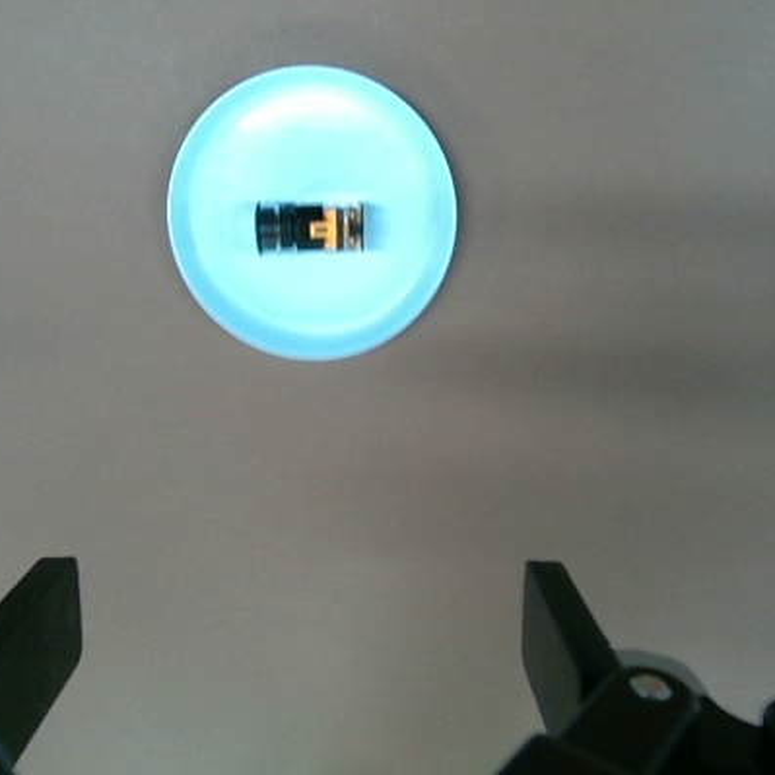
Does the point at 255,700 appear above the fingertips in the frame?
no

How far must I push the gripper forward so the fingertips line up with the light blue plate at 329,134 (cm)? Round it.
33cm

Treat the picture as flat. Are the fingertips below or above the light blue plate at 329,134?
below

